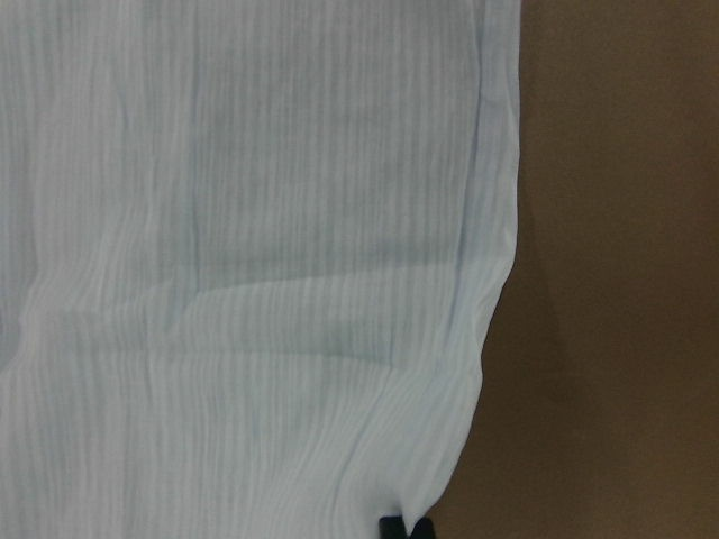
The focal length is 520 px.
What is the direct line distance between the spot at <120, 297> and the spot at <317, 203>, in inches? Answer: Around 4 in, point to point.
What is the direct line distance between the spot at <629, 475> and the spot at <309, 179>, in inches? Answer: Around 7 in, point to point.
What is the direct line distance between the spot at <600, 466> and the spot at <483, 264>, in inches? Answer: Around 3 in, point to point.
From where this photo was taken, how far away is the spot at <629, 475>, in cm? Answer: Depth: 20 cm.
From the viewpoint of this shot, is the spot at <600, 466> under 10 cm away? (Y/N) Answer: N
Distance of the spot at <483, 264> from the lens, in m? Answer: 0.20 m.
